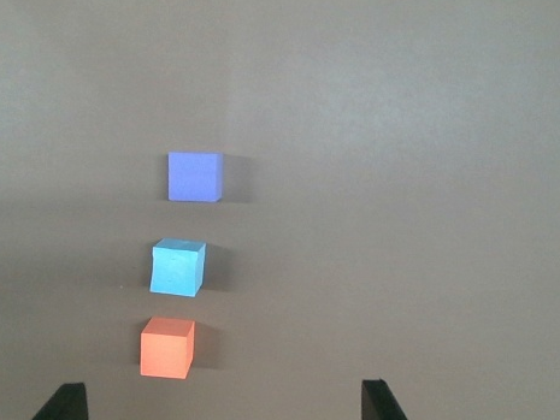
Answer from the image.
Prompt: What's the depth of the surface at (200, 112) in this frame? (in mm)
Response: 620

Prompt: If you stretched a string from the surface at (186, 36) straight to the surface at (99, 47), how long would it be? (in mm)
Response: 118

Prompt: Is the surface at (483, 59) less than 260 millimeters from the camera? Answer yes or no.
Response: no

Prompt: Please report the distance between the lens and the surface at (5, 400). (in mm)
Response: 687

Prompt: is the surface at (395, 267) closer than 300 millimeters to the camera
Answer yes or no.
Response: no

Prompt: The surface at (99, 47) — depth? (in mm)
Response: 610

Prompt: what depth is the surface at (106, 220) at
(in mm)
Response: 644

